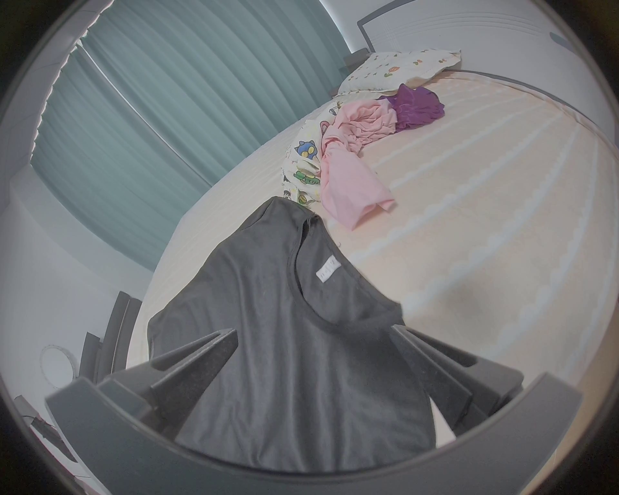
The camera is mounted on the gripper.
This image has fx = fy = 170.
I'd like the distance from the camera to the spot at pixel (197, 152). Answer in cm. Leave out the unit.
115.9
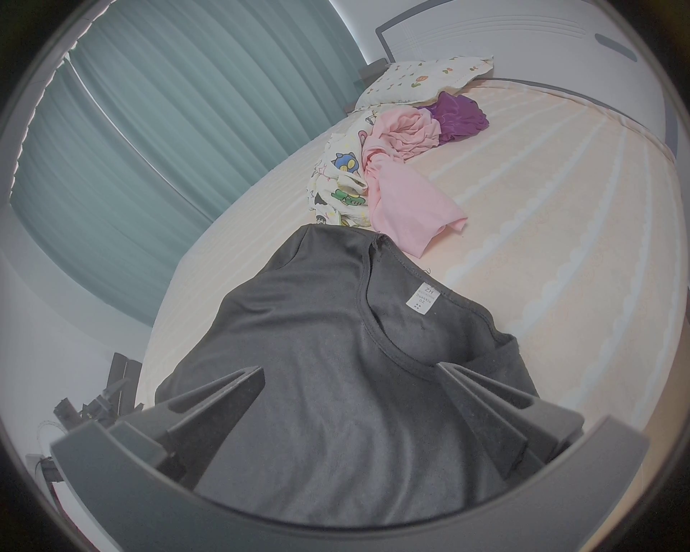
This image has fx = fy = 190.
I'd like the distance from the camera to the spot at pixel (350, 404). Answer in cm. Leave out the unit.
14.0
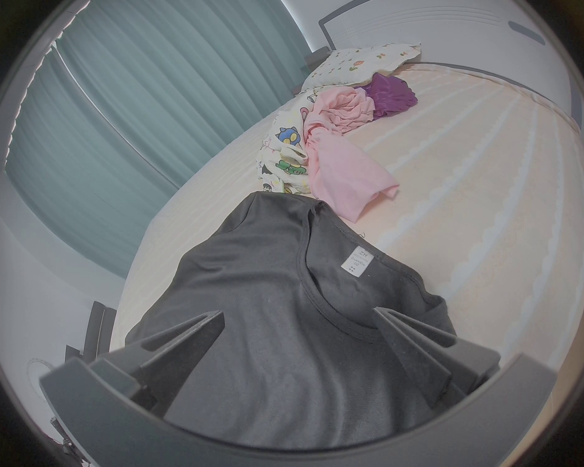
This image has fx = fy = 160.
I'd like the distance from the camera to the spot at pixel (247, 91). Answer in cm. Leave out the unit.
102.1
